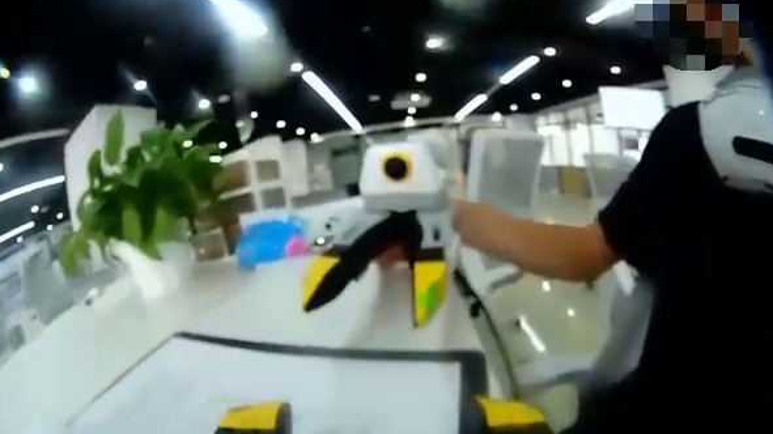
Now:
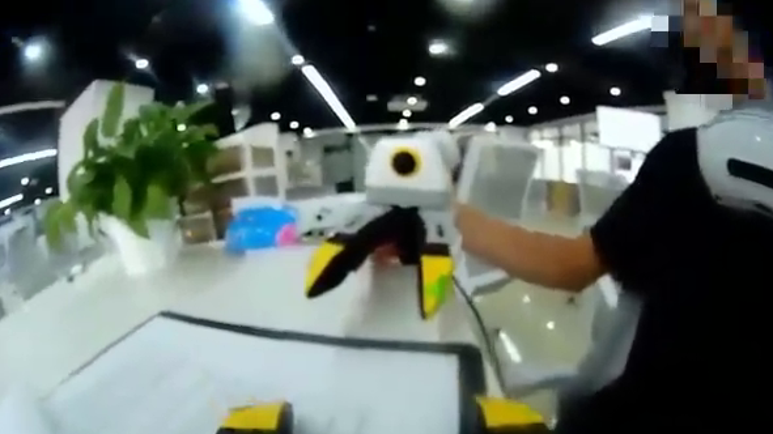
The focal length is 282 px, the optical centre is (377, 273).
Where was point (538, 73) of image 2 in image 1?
[537, 59]
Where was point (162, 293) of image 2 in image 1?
[178, 312]
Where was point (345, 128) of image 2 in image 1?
[352, 130]
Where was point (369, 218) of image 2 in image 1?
[367, 227]
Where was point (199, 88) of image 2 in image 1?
[201, 104]
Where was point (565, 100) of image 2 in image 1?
[567, 83]
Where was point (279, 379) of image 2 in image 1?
[286, 393]
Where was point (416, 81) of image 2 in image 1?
[417, 77]
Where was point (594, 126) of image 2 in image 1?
[598, 107]
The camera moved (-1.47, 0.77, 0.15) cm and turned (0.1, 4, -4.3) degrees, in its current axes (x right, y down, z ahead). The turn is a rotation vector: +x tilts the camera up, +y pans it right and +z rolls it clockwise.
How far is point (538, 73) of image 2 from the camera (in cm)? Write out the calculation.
In image 1: (537, 59)
Lens distortion: too large to triangulate
Estimated depth ~ 284.7 cm
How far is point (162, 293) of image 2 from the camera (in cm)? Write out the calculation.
In image 1: (178, 312)
Lens distortion: too large to triangulate
Estimated depth ~ 30.1 cm
